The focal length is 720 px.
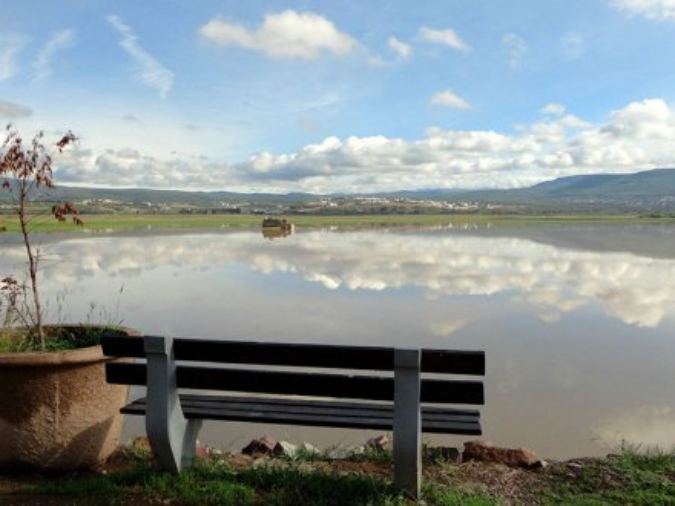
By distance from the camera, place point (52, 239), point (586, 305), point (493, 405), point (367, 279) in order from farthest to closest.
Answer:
point (52, 239) → point (367, 279) → point (586, 305) → point (493, 405)

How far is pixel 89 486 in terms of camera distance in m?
4.37

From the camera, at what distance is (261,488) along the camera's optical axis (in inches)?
174

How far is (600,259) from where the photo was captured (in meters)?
27.5

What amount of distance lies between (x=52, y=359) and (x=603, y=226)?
67414 millimetres

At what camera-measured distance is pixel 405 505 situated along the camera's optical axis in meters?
4.13

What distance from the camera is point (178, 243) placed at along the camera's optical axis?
38.4 meters

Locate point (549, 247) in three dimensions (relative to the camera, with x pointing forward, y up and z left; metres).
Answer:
(35.31, 0.27, -10.53)

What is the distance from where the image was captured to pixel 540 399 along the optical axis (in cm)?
825

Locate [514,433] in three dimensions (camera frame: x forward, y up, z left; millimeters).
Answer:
(7165, -1811, -1781)

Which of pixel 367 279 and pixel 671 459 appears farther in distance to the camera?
pixel 367 279

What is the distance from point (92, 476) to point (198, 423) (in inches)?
31.1

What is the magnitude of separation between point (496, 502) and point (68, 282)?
672 inches

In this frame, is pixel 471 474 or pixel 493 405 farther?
pixel 493 405

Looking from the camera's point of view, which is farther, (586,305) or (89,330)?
(586,305)

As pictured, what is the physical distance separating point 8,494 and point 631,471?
4.03m

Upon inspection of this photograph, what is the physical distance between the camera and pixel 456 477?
477 centimetres

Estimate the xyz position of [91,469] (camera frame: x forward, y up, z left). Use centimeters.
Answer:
(493, -149, 169)

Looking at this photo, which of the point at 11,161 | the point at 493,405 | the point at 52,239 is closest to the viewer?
the point at 11,161

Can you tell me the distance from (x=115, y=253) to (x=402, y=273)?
14.0 metres

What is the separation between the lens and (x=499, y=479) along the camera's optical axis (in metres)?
4.80

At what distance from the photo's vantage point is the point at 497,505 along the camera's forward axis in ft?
13.8

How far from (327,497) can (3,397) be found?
2218 millimetres
